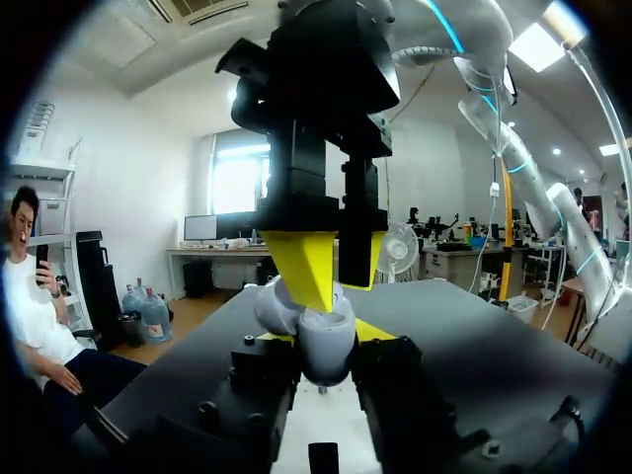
Please compare the spot at [208, 267] and the spot at [307, 259] and say which is nearer to the camera. Answer in a sentence.

It looks like the spot at [307, 259] is nearer.

Pick the farther one: the case seen at [324, 354] or the spot at [254, 241]. Tell me briefly.

the spot at [254, 241]

What's the camera depth reading for the spot at [180, 250]? Tell me briefly.

Maybe 2.09 m.

Is it the case that the spot at [149, 245] lies farther from the camera than the spot at [421, 187]? Yes or no?

No.

What's the straight distance from the case seen at [324, 354] over to the spot at [208, 267]? Tell me briefly.

approx 3.24 m

How far is the spot at [368, 272] from me, looking through this camera? Tell me briefly.

Approximately 0.12 m.

what's the real distance the spot at [421, 187] to the spot at [149, 245]
Answer in a sentence.

It's about 3.74 m.

